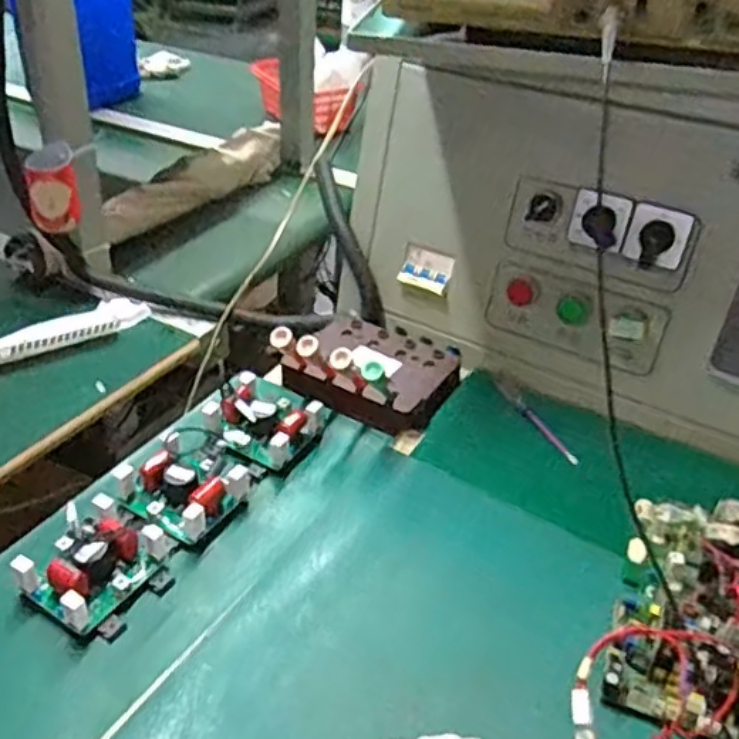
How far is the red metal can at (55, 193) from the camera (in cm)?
86.6
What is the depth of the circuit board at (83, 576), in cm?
57.6
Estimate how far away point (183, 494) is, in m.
0.630
